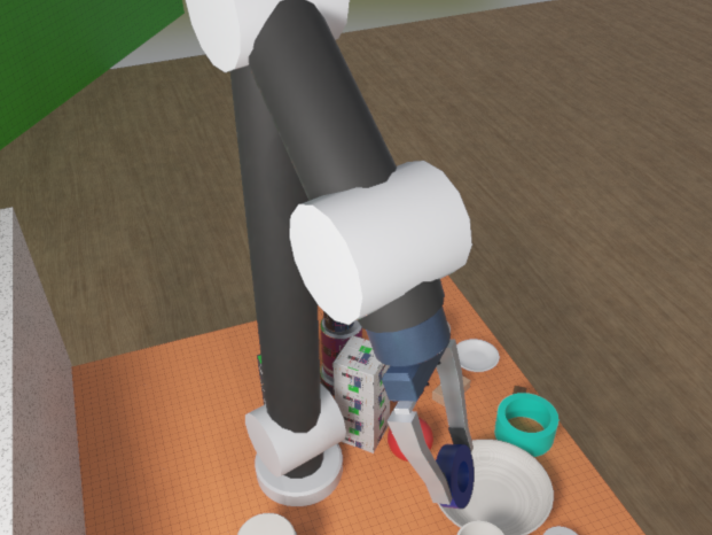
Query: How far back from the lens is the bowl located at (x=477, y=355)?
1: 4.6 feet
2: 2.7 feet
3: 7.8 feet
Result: 1
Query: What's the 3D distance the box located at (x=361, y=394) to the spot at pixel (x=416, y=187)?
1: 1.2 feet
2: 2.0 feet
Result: 2
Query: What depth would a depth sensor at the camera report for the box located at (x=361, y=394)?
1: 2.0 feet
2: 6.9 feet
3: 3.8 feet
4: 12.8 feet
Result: 3
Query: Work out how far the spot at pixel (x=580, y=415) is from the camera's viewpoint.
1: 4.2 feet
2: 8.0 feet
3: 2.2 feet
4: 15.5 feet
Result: 2
